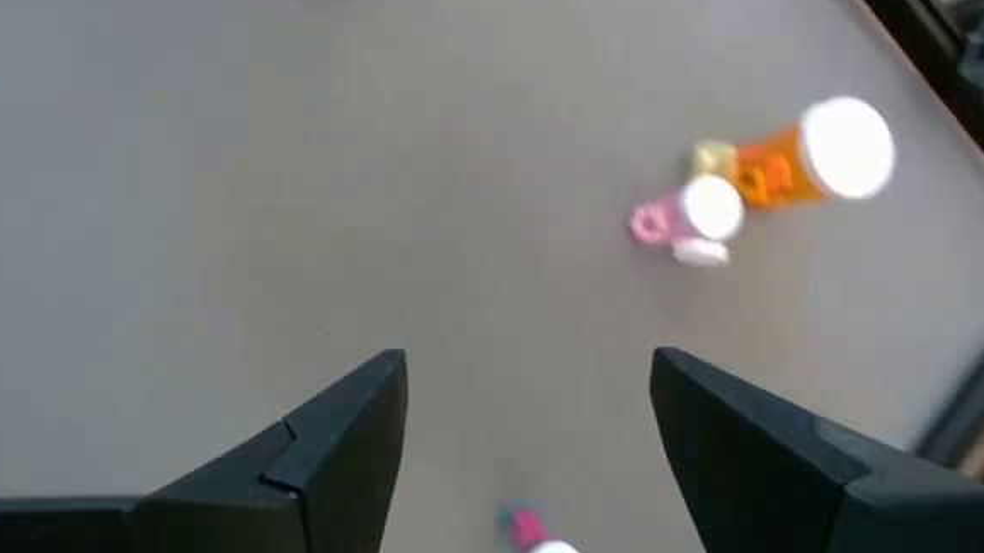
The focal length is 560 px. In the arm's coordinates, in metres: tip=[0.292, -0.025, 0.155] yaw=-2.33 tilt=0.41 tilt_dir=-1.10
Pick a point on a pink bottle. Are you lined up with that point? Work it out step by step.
Pink bottle: pixel (695, 215)
Spot straight below the gripper: (461, 330)
Offset right in the picture ~ 0.097 m
Offset up in the picture ~ 0.053 m
Picture right, in the arm's axes = (cos(yaw), sin(yaw)) = (cos(-2.33), sin(-2.33)) = (-0.688, -0.725)
Picture up, in the arm's axes = (-sin(yaw), cos(yaw)) = (0.725, -0.688)
Move = offset right * picture right + offset up * picture up = 0.097 * (-0.688, -0.725) + 0.053 * (0.725, -0.688) = (-0.028, -0.107) m
New position = tip + move = (0.292, -0.025) + (-0.028, -0.107) = (0.264, -0.132) m
Length of the move = sqrt((-0.028)**2 + (-0.107)**2) = 0.111 m
Lined up (within 0.02 m)? 0.111 >= 0.02, so no
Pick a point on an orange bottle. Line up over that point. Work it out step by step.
Orange bottle: pixel (835, 152)
Spot straight below the gripper: (461, 330)
Offset right in the picture ~ 0.163 m
Offset up in the picture ~ 0.083 m
Picture right, in the arm's axes = (cos(yaw), sin(yaw)) = (cos(-2.33), sin(-2.33)) = (-0.688, -0.725)
Picture up, in the arm's axes = (-sin(yaw), cos(yaw)) = (0.725, -0.688)
Move = offset right * picture right + offset up * picture up = 0.163 * (-0.688, -0.725) + 0.083 * (0.725, -0.688) = (-0.052, -0.175) m
New position = tip + move = (0.292, -0.025) + (-0.052, -0.175) = (0.240, -0.200) m
Length of the move = sqrt((-0.052)**2 + (-0.175)**2) = 0.183 m
Lined up before moving (within 0.02 m)? 0.183 >= 0.02, so no
